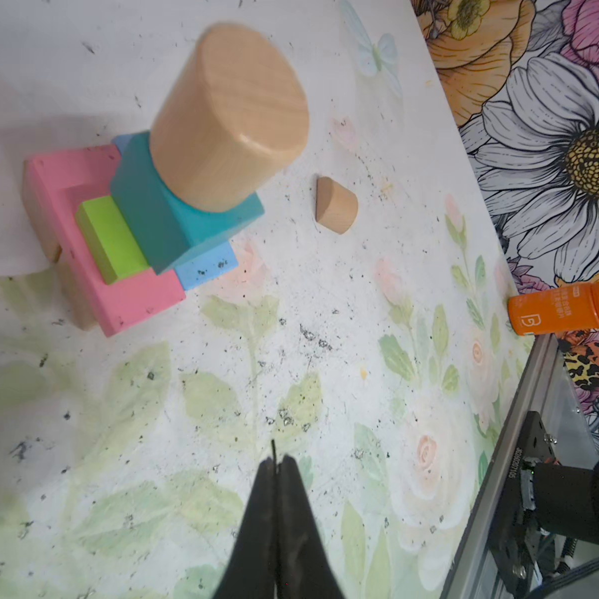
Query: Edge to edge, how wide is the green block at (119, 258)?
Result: 14 mm.
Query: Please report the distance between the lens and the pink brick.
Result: 113 mm.
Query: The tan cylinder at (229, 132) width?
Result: 29 mm.
